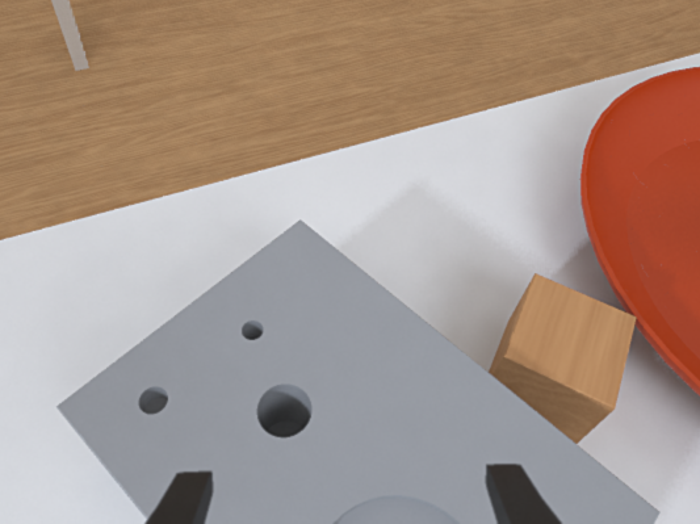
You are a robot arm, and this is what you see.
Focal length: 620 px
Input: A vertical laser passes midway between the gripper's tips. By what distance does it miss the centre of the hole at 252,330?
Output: 7.6 centimeters
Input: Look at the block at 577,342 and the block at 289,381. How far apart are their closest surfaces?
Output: 1.7 centimeters
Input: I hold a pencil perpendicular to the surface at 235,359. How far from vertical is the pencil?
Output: 0 deg
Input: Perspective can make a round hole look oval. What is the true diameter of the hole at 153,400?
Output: 0.9 centimeters
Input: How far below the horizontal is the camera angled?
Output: 56 deg
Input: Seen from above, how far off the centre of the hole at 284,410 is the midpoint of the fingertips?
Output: 4.5 centimeters
